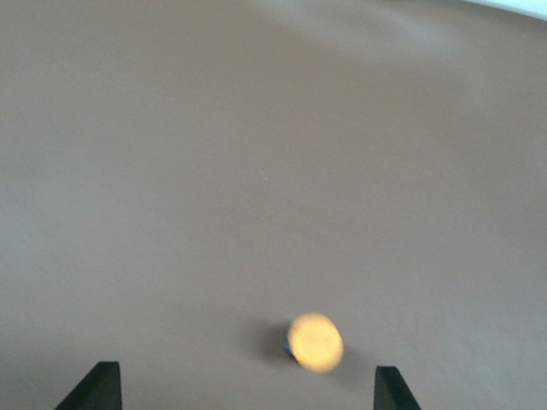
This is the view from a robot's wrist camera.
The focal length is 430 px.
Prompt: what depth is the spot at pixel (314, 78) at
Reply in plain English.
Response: The camera sees the spot at pixel (314, 78) at a depth of 47.4 cm.

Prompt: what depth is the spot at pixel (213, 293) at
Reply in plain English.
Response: The camera sees the spot at pixel (213, 293) at a depth of 39.9 cm.

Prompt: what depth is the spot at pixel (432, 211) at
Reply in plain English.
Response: The camera sees the spot at pixel (432, 211) at a depth of 42.8 cm.

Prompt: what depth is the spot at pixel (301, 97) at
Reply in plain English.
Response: The camera sees the spot at pixel (301, 97) at a depth of 46.7 cm.

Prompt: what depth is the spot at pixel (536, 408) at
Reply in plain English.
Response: The camera sees the spot at pixel (536, 408) at a depth of 37.1 cm.

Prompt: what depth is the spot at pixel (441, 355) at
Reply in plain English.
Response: The camera sees the spot at pixel (441, 355) at a depth of 38.4 cm.

